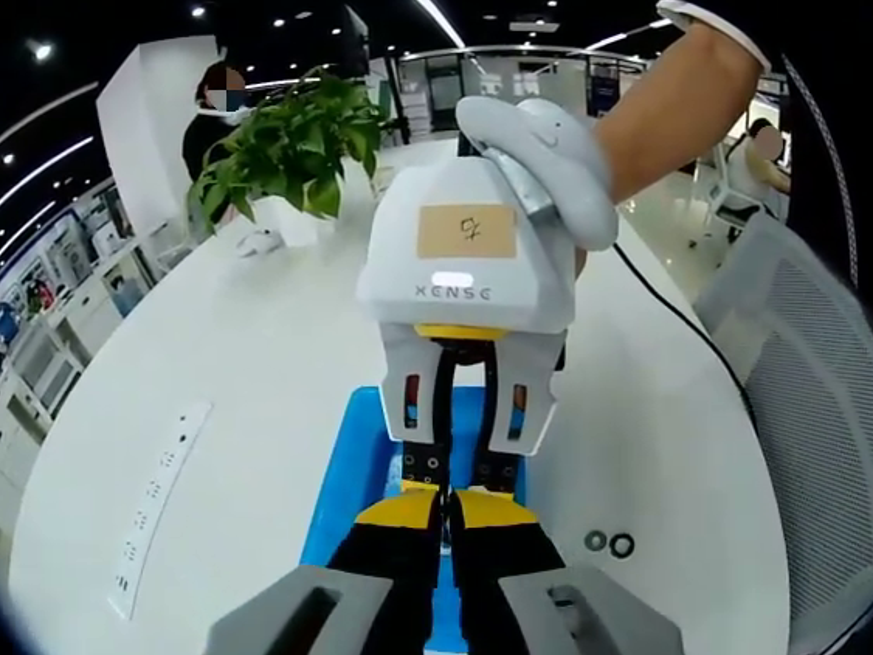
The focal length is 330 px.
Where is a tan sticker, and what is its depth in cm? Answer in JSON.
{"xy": [456, 232], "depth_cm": 8.5}
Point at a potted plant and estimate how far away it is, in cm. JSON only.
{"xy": [290, 146], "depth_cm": 39.5}
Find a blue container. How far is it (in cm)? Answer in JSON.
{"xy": [366, 458], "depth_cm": 23.2}
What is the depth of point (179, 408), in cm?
30.5
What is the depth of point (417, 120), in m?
5.340
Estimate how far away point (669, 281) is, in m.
0.369
